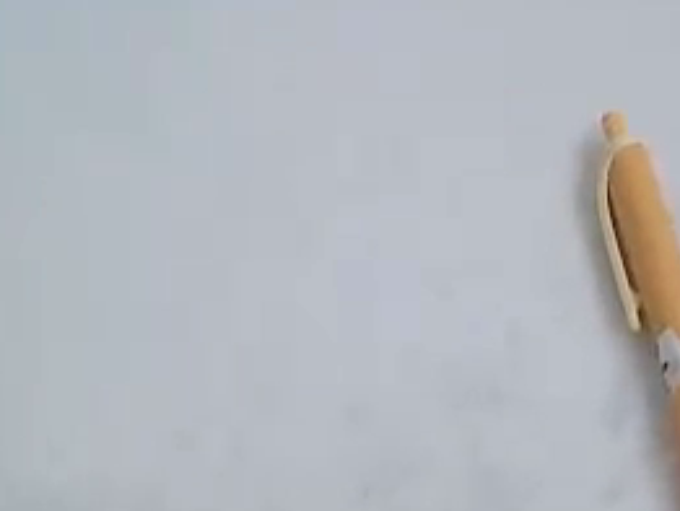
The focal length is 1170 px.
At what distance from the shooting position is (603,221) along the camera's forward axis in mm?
286

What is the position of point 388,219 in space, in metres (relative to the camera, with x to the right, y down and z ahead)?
(0.012, -0.009, 0.295)

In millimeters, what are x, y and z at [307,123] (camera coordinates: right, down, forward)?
(-9, -35, 317)

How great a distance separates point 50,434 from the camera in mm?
263

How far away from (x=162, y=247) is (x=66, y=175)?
3.7cm

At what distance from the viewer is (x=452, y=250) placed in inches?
11.31

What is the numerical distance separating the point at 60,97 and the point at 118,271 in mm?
64

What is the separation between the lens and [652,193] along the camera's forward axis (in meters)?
0.285

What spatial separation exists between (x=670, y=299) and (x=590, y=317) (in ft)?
0.061

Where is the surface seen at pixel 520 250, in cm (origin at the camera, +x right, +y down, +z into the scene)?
(4.4, -0.1, 28.5)

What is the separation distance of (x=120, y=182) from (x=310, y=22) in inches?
2.95

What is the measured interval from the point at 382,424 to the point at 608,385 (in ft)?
0.170

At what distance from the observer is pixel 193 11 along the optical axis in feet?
1.138

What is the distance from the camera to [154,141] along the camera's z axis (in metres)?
0.317

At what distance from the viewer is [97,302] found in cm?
28.6

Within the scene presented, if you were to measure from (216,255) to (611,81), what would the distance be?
4.54 inches

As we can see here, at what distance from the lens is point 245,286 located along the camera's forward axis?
286mm

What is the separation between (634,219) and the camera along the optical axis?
0.281 metres
